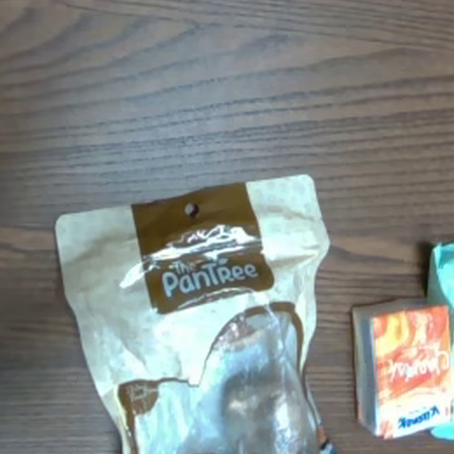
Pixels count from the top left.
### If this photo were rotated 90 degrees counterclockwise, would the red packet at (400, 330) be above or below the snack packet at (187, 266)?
Above.

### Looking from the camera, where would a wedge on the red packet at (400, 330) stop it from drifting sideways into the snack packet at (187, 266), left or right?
Left.

